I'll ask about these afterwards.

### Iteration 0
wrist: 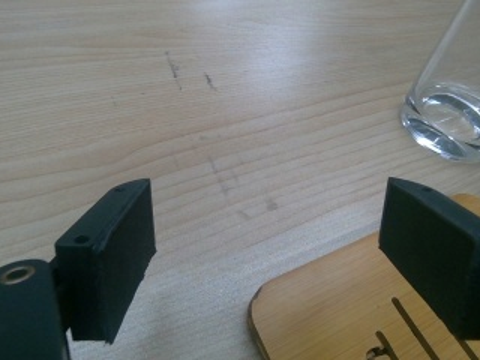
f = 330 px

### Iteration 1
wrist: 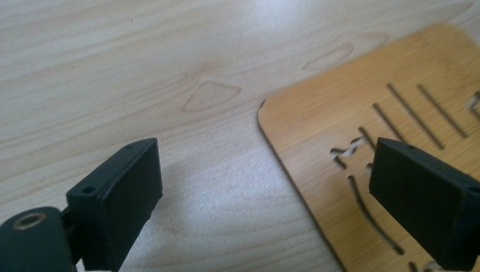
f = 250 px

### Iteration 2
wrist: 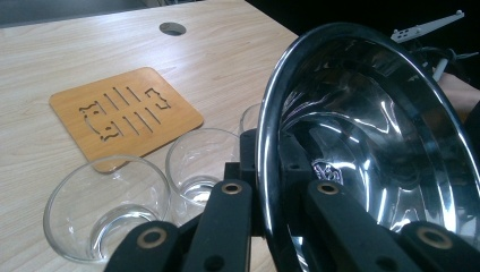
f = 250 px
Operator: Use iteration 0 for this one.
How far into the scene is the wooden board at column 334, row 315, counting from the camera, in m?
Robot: approx. 0.129 m

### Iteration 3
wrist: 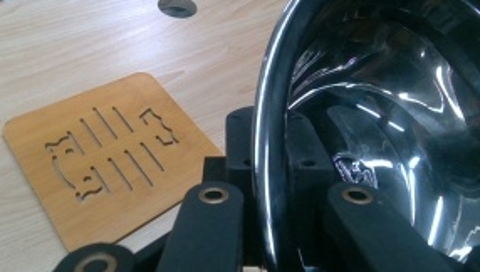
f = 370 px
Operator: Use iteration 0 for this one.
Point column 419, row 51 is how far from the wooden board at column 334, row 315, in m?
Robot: approx. 0.247 m
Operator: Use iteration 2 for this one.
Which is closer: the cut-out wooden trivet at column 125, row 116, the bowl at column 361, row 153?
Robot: the bowl
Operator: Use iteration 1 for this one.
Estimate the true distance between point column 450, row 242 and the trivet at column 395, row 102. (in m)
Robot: approx. 0.083 m
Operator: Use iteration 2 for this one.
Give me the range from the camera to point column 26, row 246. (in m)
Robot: approx. 0.201 m
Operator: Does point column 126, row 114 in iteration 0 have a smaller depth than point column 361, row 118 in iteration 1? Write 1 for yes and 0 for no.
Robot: 0
